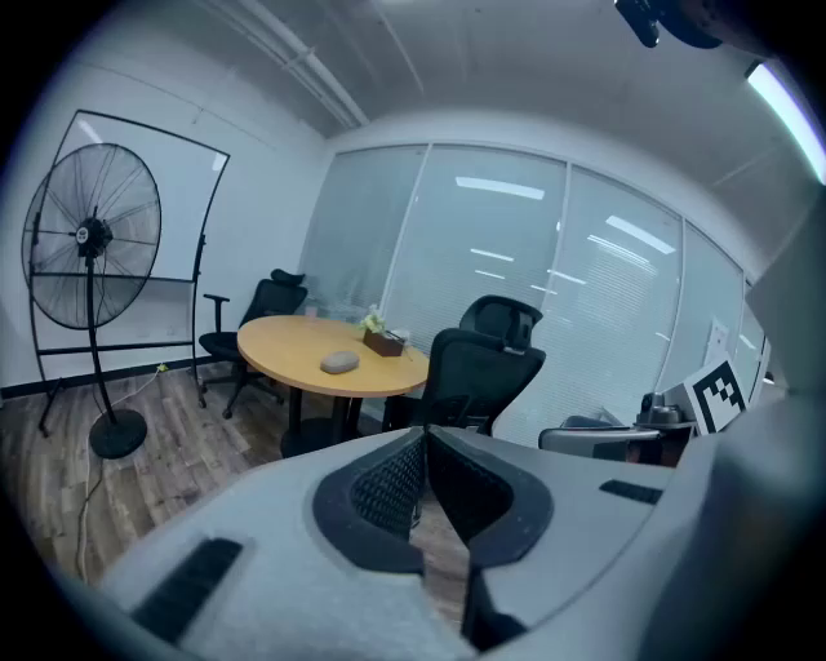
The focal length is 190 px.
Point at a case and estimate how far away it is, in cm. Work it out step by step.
Pixel: (340, 364)
Edge pixels: (320, 362), (358, 362)
Size in the image = 358 - 320 = 38 px
Actual size ≈ 13.4 cm
Depth = focal length · actual size / size in the image = 190 · 13.4 / 38 = 67.0 cm
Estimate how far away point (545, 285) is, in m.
1.087
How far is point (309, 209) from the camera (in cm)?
164.1
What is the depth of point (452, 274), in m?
1.277
